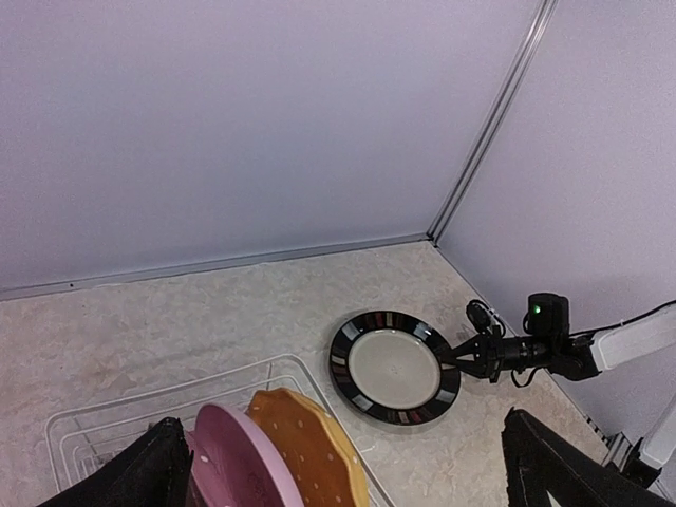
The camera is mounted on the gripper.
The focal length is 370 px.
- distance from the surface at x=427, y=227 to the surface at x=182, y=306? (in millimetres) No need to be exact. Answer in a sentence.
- The surface at x=427, y=227 and the surface at x=182, y=306 are 686 millimeters apart.
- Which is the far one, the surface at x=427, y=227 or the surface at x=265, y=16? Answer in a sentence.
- Ranking the surface at x=427, y=227 and the surface at x=265, y=16 by depth, the farther comes out as the surface at x=427, y=227.
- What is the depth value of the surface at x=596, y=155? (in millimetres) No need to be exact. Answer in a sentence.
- The depth of the surface at x=596, y=155 is 645 millimeters.
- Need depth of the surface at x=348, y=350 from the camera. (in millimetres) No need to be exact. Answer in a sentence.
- The range from the camera to the surface at x=348, y=350 is 593 millimeters.
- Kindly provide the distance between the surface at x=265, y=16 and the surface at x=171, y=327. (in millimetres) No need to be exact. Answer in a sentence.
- The Euclidean distance from the surface at x=265, y=16 to the surface at x=171, y=327 measures 479 millimeters.
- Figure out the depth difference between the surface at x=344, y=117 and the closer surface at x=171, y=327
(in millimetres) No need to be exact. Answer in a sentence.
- In this image, the surface at x=344, y=117 is behind the surface at x=171, y=327 by roughly 97 millimeters.
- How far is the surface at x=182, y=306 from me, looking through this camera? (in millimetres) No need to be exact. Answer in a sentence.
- The range from the camera to the surface at x=182, y=306 is 570 millimeters.
